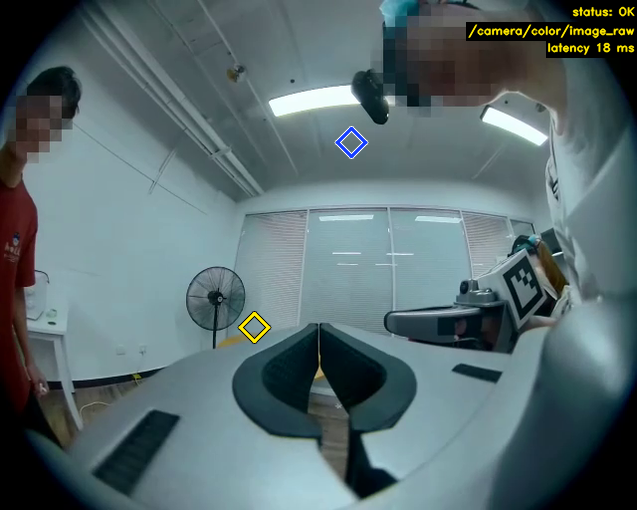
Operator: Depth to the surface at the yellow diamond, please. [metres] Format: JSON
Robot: {"result_m": 1.92}
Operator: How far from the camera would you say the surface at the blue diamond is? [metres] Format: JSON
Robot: {"result_m": 2.28}
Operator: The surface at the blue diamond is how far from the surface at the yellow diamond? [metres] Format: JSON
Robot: {"result_m": 3.36}
